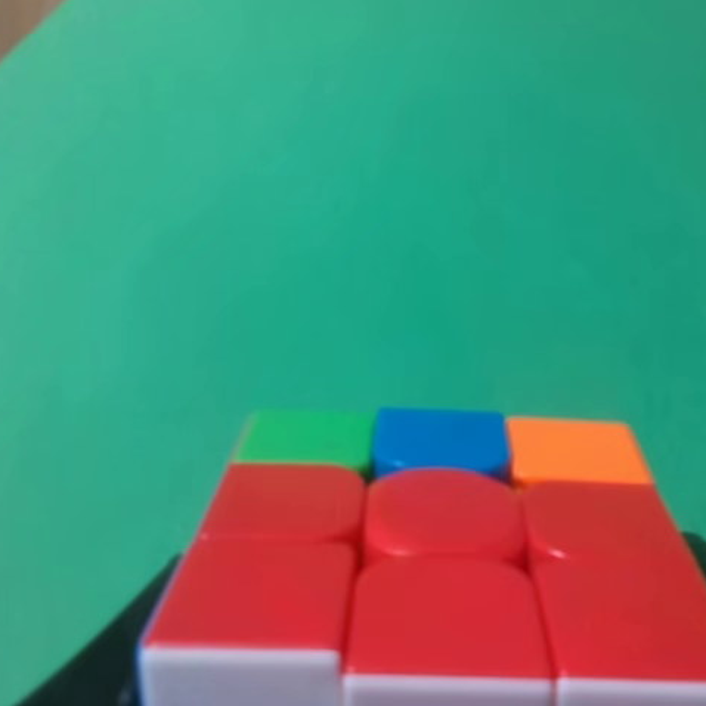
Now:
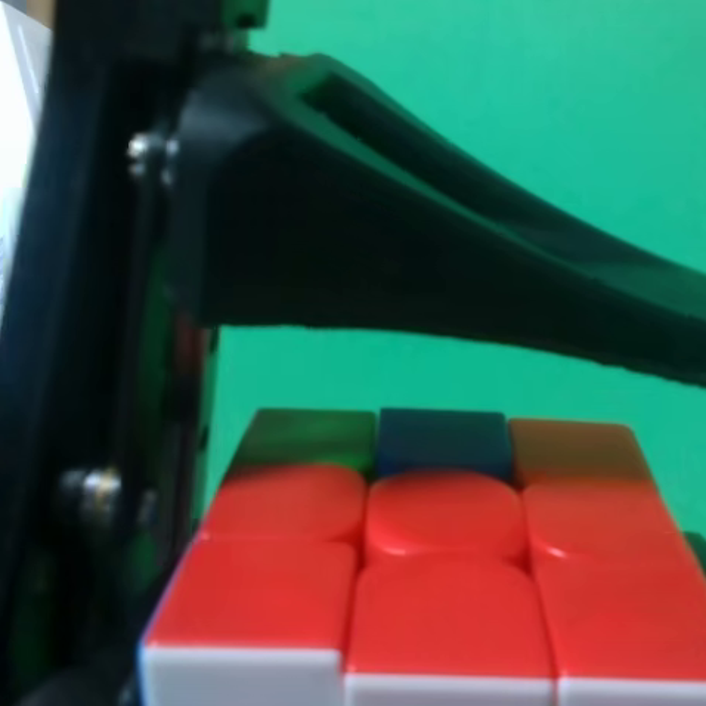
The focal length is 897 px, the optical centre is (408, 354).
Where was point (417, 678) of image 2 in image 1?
moved
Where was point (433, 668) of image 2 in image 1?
moved
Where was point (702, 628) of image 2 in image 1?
moved
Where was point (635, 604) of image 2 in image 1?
moved
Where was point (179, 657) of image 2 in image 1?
moved
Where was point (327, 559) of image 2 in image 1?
moved
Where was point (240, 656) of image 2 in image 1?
moved
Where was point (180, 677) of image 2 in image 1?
moved
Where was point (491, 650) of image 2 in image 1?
moved
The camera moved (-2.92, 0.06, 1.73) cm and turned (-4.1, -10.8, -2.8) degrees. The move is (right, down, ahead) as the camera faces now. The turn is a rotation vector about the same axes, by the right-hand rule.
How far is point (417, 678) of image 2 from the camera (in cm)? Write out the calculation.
In image 1: it moved, so can't triangulate
Estimated depth ≈ 7.5 cm
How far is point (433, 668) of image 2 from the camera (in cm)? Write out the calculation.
In image 1: it moved, so can't triangulate
Estimated depth ≈ 7.5 cm
